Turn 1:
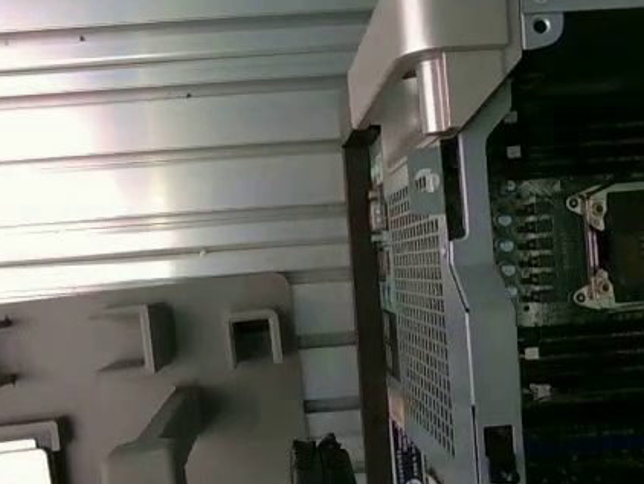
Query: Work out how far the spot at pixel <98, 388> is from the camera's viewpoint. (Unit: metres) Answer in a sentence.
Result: From the viewpoint of this photo, the spot at pixel <98, 388> is 0.350 m away.
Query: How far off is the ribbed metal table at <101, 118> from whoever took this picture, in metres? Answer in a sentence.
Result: The distance from the camera to the ribbed metal table at <101, 118> is 0.366 m.
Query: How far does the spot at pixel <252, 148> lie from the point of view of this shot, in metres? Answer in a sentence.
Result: Relative to the camera, the spot at pixel <252, 148> sits at a depth of 0.372 m.
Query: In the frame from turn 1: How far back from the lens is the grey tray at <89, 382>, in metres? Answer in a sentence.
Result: From where the picture was taken, the grey tray at <89, 382> is about 0.350 m away.
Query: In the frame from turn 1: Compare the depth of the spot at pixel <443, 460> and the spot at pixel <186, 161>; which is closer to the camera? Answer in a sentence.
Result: Comparing the spot at pixel <443, 460> with the spot at pixel <186, 161>, the nearer to the camera is the spot at pixel <443, 460>.
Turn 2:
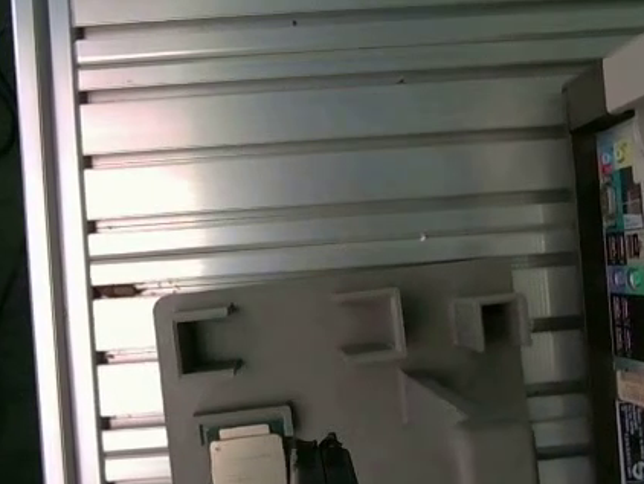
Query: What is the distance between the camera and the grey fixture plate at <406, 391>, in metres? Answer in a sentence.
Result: The picture puts the grey fixture plate at <406, 391> at a depth of 0.358 m.
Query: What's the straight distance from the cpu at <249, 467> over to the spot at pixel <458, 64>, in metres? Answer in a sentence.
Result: The Euclidean distance from the cpu at <249, 467> to the spot at pixel <458, 64> measures 0.274 m.
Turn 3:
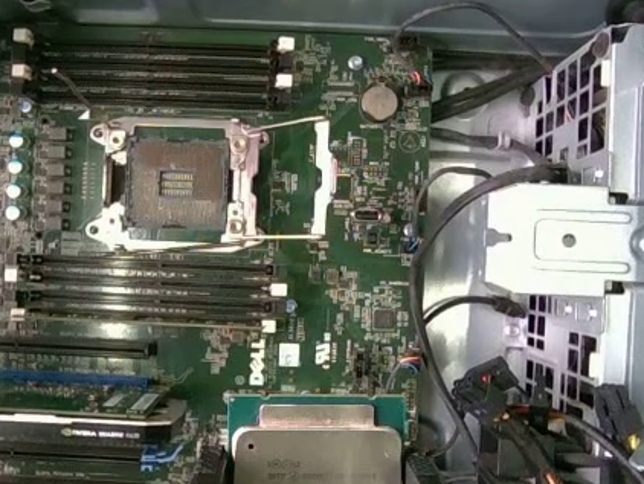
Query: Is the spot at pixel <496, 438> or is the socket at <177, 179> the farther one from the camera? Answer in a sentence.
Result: When the spot at pixel <496, 438> and the socket at <177, 179> are compared by camera distance, the farther is the socket at <177, 179>.
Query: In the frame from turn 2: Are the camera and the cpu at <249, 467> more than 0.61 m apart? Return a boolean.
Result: False
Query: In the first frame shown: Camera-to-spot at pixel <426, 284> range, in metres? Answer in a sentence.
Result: The spot at pixel <426, 284> appears at a camera distance of 0.256 m.
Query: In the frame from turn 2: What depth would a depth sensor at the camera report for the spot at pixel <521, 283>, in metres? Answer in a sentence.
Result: The estimated depth of the spot at pixel <521, 283> from the camera is 0.380 m.
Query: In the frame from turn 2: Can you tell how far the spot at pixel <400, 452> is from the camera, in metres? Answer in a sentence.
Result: In camera coordinates, the spot at pixel <400, 452> has a depth of 0.363 m.
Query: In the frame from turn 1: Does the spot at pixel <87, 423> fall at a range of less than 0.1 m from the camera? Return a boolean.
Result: False
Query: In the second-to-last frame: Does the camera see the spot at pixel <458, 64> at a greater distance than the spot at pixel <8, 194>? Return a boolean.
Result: False
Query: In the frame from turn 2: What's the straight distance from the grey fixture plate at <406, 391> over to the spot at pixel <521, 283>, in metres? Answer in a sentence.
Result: Between the grey fixture plate at <406, 391> and the spot at pixel <521, 283>, the distance is 0.099 m.
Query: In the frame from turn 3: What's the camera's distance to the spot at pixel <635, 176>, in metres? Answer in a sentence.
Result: The spot at pixel <635, 176> is at a depth of 0.277 m.
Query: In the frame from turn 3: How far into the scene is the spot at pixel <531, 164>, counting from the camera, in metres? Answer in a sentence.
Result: The depth at the spot at pixel <531, 164> is 0.363 m.
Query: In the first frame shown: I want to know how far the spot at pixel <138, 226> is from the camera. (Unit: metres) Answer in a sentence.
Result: The spot at pixel <138, 226> lies at roughly 0.364 m from the camera.
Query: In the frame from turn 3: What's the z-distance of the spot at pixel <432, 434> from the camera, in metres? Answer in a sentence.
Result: The spot at pixel <432, 434> has a depth from the camera of 0.356 m.
